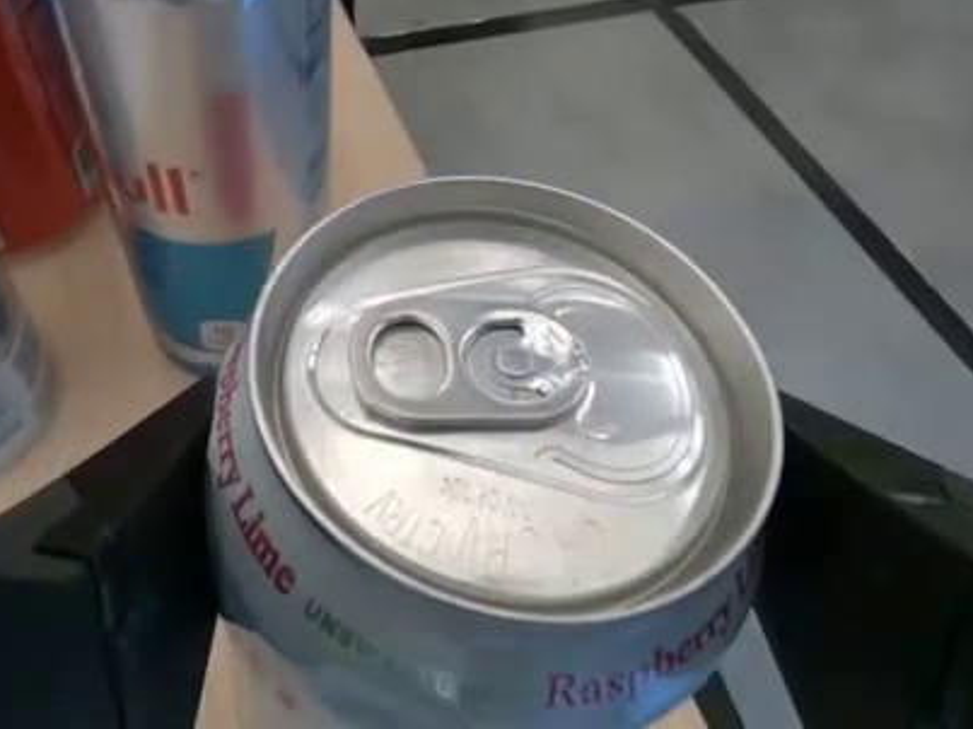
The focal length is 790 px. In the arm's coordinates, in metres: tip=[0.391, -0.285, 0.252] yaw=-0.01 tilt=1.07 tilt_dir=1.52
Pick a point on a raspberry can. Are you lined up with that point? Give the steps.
Raspberry can: pixel (493, 440)
Spot straight below the gripper: (471, 424)
Offset right in the image ≈ -0.003 m
Offset up in the image ≈ -0.017 m
Image right, in the arm's axes = (cos(yaw), sin(yaw)) = (cos(-0.01), sin(-0.01)) = (1.000, -0.010)
Image up, in the arm's axes = (-sin(yaw), cos(yaw)) = (0.010, 1.000)
Move = offset right × image right + offset up × image up = -0.003 × (1.000, -0.010) + (-0.017) × (0.010, 1.000) = (-0.003, -0.017) m
Target = tip + move = (0.391, -0.285) + (-0.003, -0.017) = (0.388, -0.302) m
Length of the move = √((-0.003)² + (-0.017)²) = 0.017 m
Lined up (within 0.02 m)? 0.017 < 0.02, so yes
